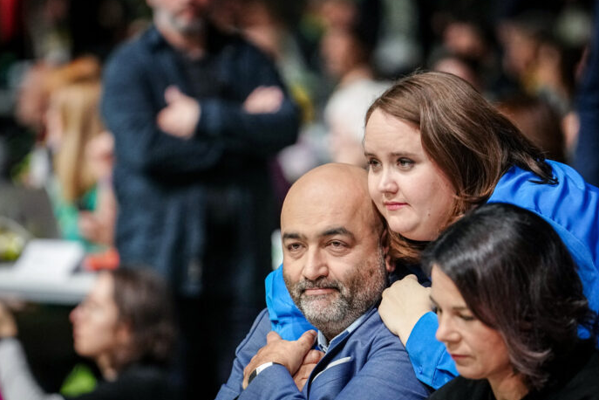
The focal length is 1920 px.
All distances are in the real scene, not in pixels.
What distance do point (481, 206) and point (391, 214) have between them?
2.37 ft

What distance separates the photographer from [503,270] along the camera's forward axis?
10.8 feet

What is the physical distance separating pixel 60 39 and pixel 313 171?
14.8 meters

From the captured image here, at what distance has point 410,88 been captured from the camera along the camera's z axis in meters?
4.28

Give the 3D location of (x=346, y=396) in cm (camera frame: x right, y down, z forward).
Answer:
(10, 41, 405)

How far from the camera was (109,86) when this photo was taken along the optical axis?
27.2 ft

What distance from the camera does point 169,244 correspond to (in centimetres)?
813

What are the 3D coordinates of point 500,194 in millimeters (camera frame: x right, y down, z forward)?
(412, -12, 3933)

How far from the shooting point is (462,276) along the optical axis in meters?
3.35

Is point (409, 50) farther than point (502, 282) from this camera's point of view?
Yes

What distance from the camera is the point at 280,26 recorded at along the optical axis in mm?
18036

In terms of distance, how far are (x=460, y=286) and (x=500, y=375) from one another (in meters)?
0.19

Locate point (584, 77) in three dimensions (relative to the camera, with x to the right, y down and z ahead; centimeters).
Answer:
(103, -44, 688)

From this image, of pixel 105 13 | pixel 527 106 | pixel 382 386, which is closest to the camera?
pixel 382 386

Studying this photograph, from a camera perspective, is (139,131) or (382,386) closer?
(382,386)

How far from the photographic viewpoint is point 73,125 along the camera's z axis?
1057cm

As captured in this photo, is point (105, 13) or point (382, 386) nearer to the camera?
point (382, 386)

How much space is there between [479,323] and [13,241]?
6.64 metres

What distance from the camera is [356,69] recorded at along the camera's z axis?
1465 cm

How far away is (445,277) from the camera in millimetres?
3416

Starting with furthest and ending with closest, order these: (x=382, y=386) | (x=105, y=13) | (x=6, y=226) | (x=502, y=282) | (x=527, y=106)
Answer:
(x=105, y=13), (x=6, y=226), (x=527, y=106), (x=382, y=386), (x=502, y=282)

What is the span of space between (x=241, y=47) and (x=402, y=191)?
4.37 meters

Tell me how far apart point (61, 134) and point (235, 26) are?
5369mm
